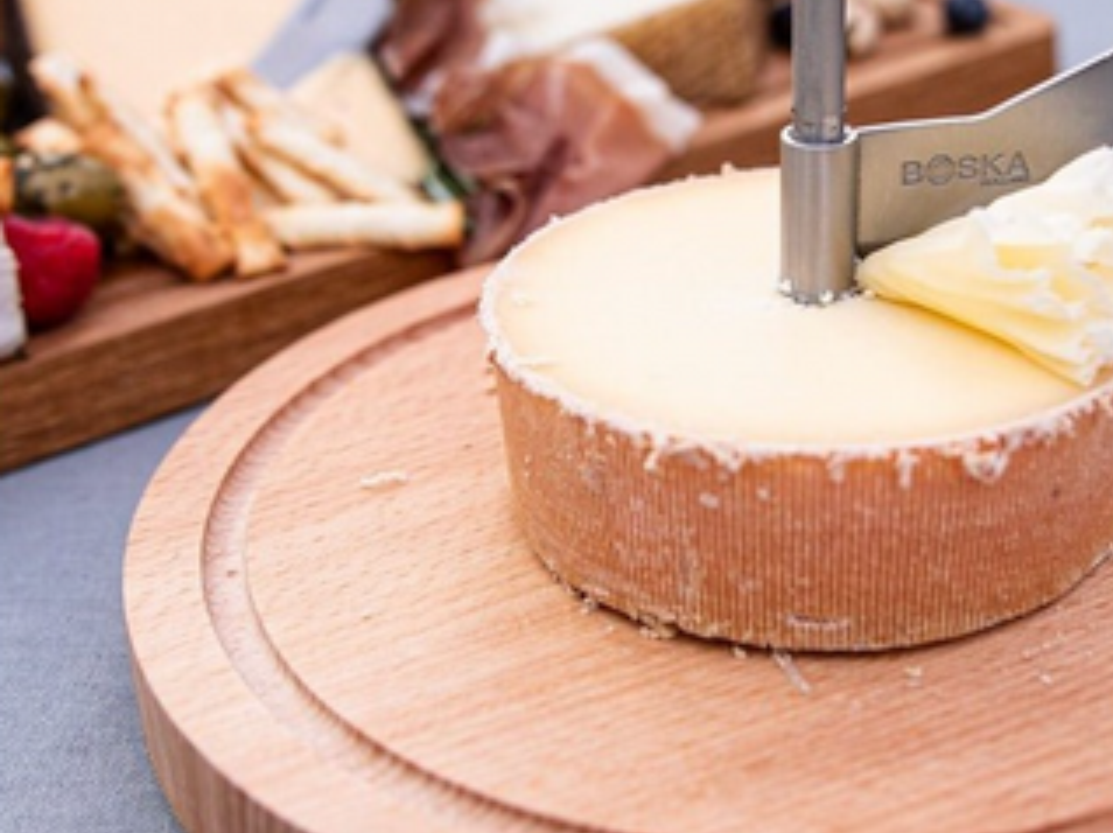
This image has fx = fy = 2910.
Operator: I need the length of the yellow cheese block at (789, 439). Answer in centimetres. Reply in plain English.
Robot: around 10.4 cm
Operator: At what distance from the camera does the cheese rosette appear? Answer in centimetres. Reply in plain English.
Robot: It's roughly 46.2 cm from the lens.
